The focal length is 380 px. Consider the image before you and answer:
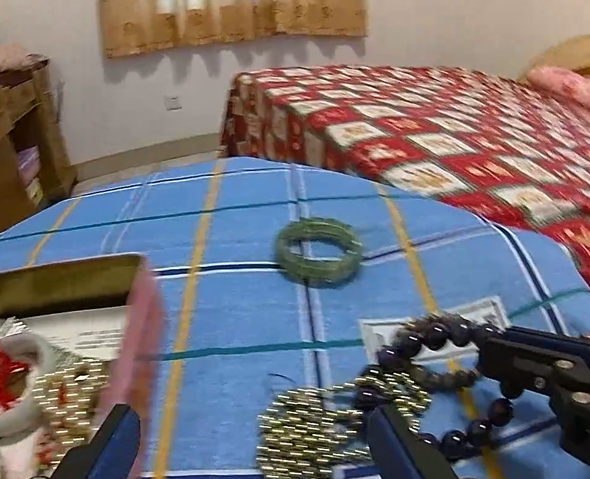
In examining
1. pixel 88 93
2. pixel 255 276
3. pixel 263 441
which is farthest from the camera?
pixel 88 93

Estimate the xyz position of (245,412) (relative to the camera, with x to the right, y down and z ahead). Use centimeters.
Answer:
(-2.3, 8.4, 16.9)

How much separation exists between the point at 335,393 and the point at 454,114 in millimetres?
719

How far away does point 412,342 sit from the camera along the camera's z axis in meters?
0.181

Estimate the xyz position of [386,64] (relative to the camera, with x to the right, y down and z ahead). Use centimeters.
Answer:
(60.9, -116.2, 225.6)

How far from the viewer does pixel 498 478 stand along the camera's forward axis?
0.130 meters

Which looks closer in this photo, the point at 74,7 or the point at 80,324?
the point at 80,324

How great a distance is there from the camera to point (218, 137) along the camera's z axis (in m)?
2.190

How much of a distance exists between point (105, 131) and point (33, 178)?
67.1 cm

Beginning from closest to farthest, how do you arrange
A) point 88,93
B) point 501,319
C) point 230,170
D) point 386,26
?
point 501,319
point 230,170
point 88,93
point 386,26

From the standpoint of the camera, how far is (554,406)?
3.83 inches

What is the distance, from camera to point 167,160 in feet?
6.961

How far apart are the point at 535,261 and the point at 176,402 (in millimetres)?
247

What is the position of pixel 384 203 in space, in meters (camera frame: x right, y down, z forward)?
(0.076, -0.032, 0.317)

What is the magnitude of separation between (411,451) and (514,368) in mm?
82

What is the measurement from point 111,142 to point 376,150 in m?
1.921

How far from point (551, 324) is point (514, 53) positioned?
2617 millimetres

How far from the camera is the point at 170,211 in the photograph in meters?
0.325

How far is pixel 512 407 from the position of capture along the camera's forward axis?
148mm

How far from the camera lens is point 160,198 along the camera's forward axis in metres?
0.348

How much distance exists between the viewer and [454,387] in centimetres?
17.8

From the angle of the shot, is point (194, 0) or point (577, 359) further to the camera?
point (194, 0)
